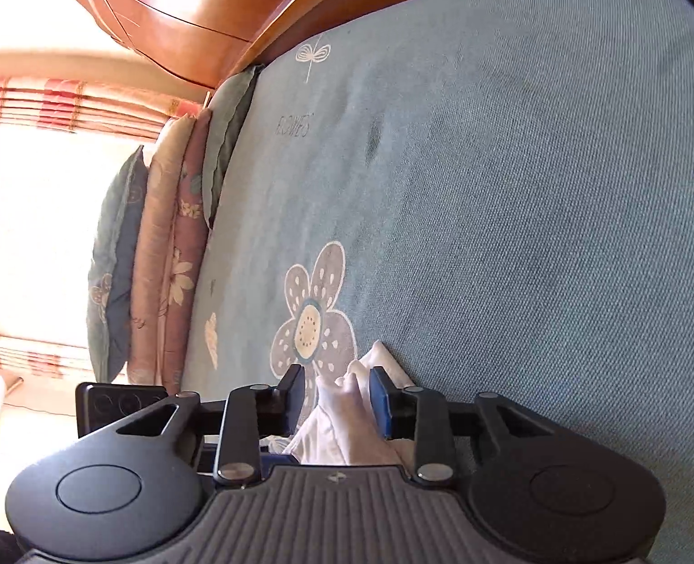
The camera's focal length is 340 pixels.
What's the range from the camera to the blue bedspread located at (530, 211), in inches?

4 inches from the camera.

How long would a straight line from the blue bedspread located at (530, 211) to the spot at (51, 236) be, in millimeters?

2895 millimeters or so.

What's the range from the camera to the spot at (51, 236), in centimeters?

I'd estimate 181 centimeters.

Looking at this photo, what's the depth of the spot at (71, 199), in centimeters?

Maybe 181 centimeters.

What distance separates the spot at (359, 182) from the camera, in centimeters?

About 22 centimeters from the camera.

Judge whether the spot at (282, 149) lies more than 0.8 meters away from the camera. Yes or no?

No

